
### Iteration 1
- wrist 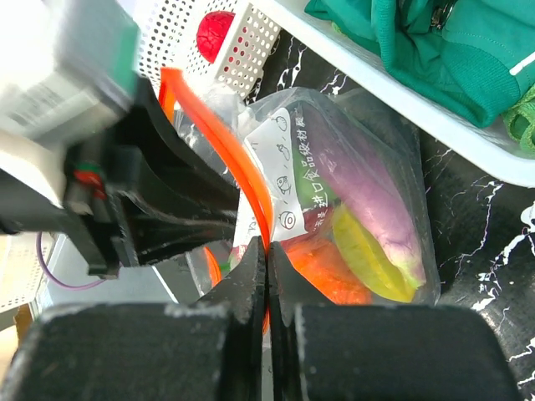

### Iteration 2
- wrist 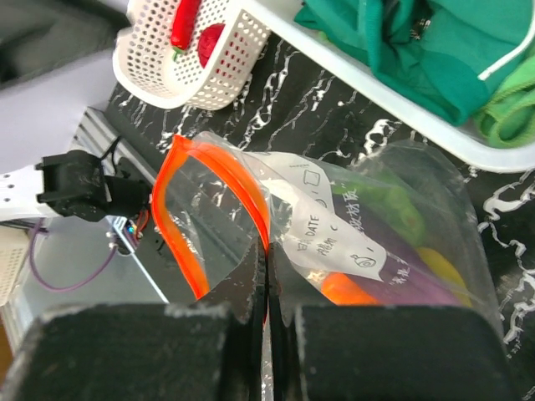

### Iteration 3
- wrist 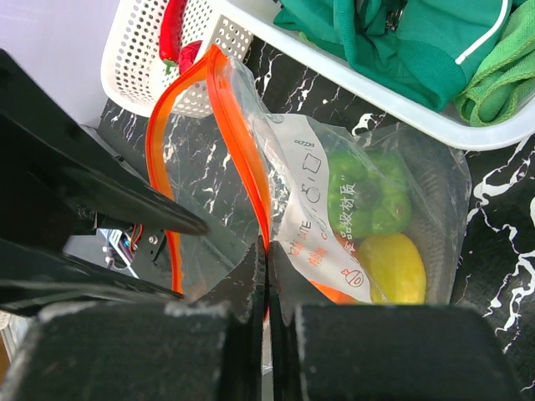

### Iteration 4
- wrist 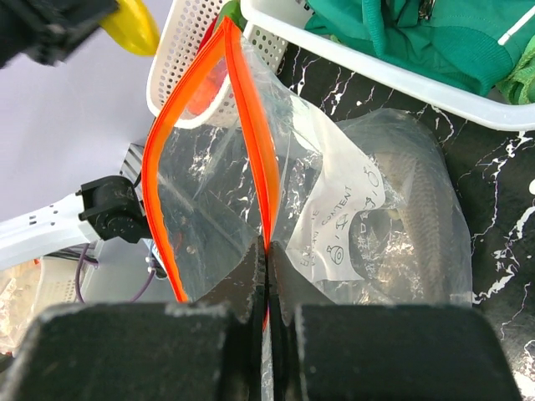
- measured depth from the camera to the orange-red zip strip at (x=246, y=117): 0.13 meters
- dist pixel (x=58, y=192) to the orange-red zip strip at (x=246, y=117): 0.76 meters
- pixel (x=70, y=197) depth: 0.46 meters
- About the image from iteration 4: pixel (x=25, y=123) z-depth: 0.63 meters
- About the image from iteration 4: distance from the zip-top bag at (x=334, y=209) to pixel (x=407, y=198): 0.16 meters
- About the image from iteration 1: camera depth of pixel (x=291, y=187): 0.16 meters
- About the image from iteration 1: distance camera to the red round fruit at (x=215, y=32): 0.40 meters
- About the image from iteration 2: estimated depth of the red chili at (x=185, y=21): 0.51 meters
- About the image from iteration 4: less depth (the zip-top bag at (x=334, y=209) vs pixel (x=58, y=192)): The zip-top bag at (x=334, y=209)
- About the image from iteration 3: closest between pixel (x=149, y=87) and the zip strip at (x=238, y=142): The zip strip at (x=238, y=142)
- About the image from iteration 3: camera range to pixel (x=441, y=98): 0.24 meters
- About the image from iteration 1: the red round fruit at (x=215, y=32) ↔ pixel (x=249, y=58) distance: 0.05 meters
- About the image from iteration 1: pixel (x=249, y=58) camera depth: 0.39 meters
